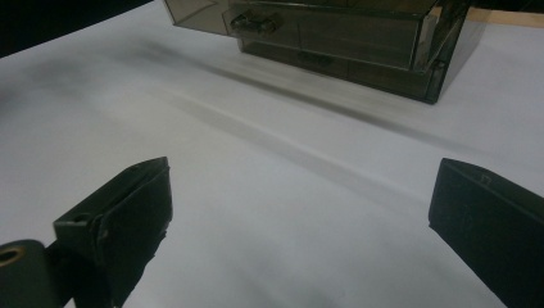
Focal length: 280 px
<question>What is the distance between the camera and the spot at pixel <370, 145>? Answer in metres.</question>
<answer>0.208 metres</answer>
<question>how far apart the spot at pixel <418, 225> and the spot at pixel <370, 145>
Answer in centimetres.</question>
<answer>6.9 centimetres</answer>
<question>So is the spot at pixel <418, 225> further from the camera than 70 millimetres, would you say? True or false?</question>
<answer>true</answer>
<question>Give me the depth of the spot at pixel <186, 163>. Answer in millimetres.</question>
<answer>222 millimetres</answer>
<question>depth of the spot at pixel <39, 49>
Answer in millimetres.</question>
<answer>471 millimetres</answer>
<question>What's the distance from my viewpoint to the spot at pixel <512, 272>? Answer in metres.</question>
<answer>0.064 metres</answer>
